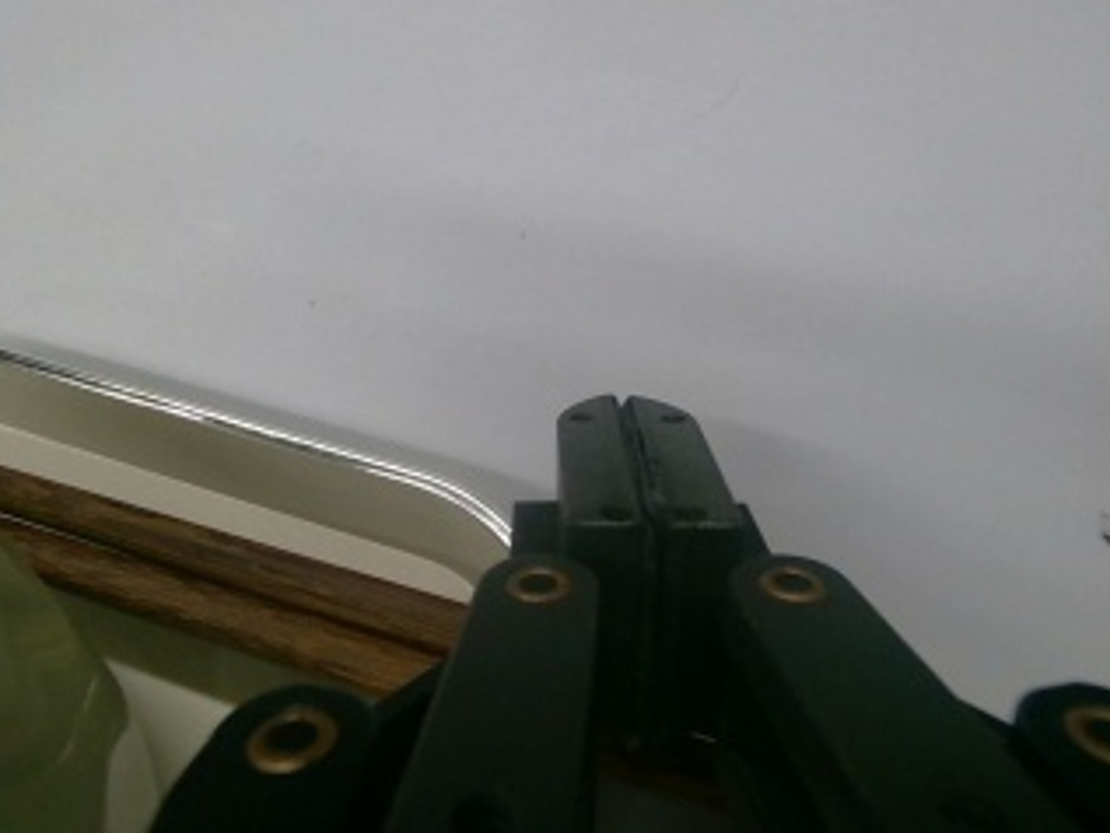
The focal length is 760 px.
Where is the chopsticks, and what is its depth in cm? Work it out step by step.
Pixel: (166, 572)
Edge pixels: (133, 609), (160, 515)
Size in pixels = √((160 − 133)² + (609 − 515)²) = 98 px
True size ≈ 1.5 cm
Distance = focal length × true size ÷ size in pixels = 760 × 1.5 ÷ 98 = 11.6 cm
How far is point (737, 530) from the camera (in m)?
0.08
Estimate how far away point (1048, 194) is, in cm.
14.1
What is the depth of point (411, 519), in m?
0.10
